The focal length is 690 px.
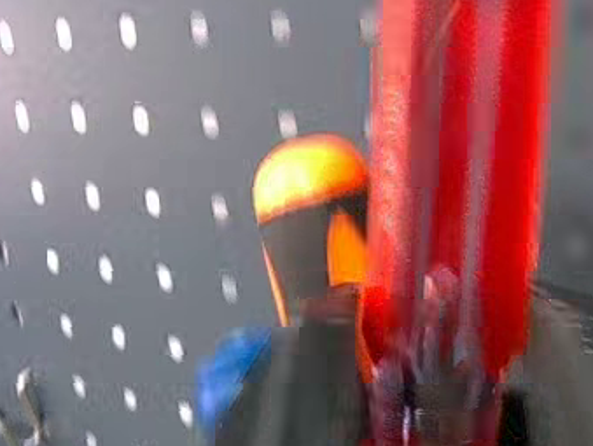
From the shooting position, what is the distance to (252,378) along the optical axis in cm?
7.7

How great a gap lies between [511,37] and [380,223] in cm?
2.8

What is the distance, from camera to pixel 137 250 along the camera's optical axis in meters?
0.223

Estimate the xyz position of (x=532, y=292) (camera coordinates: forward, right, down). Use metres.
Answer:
(0.088, 0.031, 0.009)

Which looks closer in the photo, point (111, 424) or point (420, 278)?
point (420, 278)

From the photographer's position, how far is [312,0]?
0.175 meters

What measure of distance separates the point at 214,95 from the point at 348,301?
0.392 feet

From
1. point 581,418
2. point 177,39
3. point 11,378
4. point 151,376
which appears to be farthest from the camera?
point 11,378

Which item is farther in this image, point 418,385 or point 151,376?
point 151,376

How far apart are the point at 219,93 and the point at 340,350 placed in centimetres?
13.0

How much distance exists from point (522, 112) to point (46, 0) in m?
0.178

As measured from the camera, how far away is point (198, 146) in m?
0.203

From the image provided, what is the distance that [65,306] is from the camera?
0.811 ft

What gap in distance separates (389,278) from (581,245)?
0.301ft

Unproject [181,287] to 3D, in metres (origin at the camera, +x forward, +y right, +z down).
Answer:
(0.217, -0.035, 0.020)

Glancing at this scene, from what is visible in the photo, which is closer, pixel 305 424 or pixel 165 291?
pixel 305 424

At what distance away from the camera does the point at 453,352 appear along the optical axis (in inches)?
3.35

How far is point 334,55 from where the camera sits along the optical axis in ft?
0.574

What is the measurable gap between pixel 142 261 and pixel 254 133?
0.197 ft

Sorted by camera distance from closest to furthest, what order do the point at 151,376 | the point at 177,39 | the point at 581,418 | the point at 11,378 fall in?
1. the point at 581,418
2. the point at 177,39
3. the point at 151,376
4. the point at 11,378

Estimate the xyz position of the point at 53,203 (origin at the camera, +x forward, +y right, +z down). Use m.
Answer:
(0.237, -0.079, -0.006)

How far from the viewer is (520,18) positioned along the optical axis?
0.079 metres

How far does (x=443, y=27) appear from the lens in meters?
0.081
